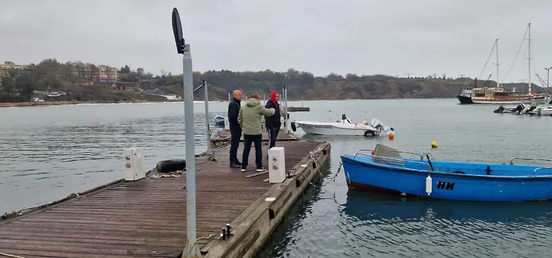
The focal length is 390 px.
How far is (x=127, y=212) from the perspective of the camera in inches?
258

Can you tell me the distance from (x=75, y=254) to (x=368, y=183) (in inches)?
293

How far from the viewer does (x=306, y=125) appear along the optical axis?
30.5m

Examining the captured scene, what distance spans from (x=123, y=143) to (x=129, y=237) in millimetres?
22581

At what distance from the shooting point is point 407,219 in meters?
8.66

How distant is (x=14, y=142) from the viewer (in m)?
28.0

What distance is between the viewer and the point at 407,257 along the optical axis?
258 inches

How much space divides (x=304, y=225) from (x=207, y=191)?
7.03 ft

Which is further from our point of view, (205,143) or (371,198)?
(205,143)

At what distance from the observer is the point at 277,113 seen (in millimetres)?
11812

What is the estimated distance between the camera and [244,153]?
32.1 ft

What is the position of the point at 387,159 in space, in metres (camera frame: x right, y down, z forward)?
(2.99, 0.82, 10.41)

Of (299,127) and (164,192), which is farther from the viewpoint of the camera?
(299,127)

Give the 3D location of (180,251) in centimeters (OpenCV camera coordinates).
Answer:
(-117, 149, 475)

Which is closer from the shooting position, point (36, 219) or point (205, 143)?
point (36, 219)

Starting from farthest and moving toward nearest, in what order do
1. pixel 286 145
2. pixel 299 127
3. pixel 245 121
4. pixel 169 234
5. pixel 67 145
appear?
1. pixel 299 127
2. pixel 67 145
3. pixel 286 145
4. pixel 245 121
5. pixel 169 234

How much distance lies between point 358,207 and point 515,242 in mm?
3411

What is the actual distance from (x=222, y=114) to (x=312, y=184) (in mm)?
56377

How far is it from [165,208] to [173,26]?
3750 millimetres

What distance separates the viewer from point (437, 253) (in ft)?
22.1

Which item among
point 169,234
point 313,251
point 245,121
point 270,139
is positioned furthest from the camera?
point 270,139

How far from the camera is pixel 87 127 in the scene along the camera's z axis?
41750mm

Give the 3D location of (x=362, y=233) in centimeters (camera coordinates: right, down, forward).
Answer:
(173, 209, 776)
